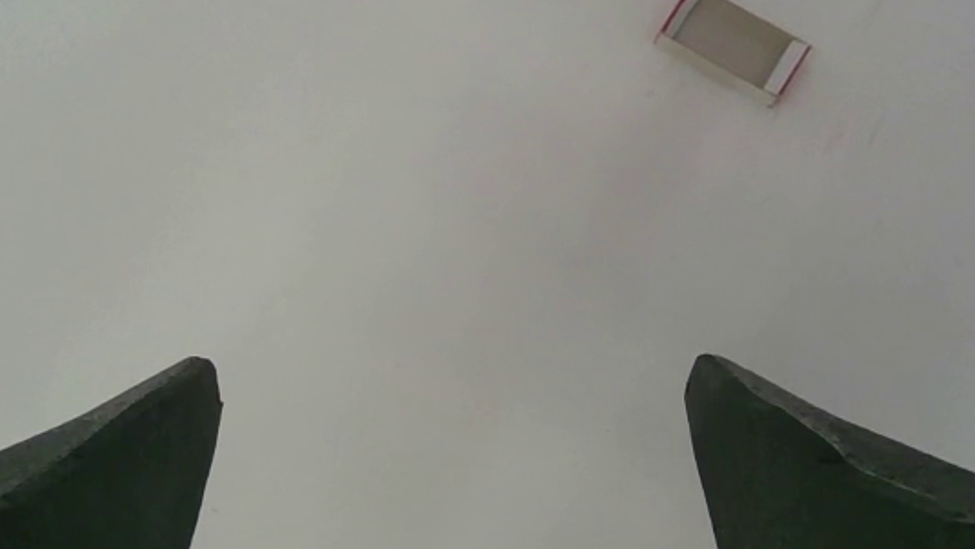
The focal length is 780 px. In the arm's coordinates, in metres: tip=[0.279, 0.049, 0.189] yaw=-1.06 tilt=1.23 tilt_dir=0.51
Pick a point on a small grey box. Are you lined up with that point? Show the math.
Small grey box: at (733, 42)
Where the gripper would land if lowered straight down: (451, 472)
Offset right in the image ≈ 0.144 m
Offset up in the image ≈ 0.214 m
Image right, in the arm's axes = (cos(yaw), sin(yaw)) = (cos(-1.06), sin(-1.06)) = (0.489, -0.872)
Image up, in the arm's axes = (-sin(yaw), cos(yaw)) = (0.872, 0.489)
Move = offset right · image right + offset up · image up = 0.144 · (0.489, -0.872) + 0.214 · (0.872, 0.489) = (0.257, -0.021) m
Target = tip + move = (0.279, 0.049) + (0.257, -0.021) = (0.536, 0.028) m
Distance to move = √(0.257² + (-0.021)²) = 0.258 m
Lined up (within 0.02 m)? 0.258 ≥ 0.02, so no
